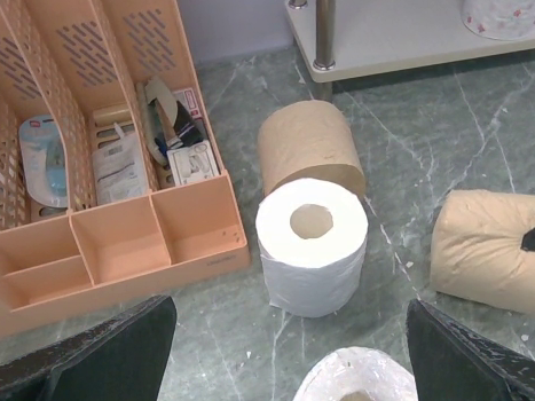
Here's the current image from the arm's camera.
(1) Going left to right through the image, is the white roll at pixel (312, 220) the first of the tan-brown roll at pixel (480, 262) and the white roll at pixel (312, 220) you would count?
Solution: yes
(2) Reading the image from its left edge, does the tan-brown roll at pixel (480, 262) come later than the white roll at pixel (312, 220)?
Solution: yes
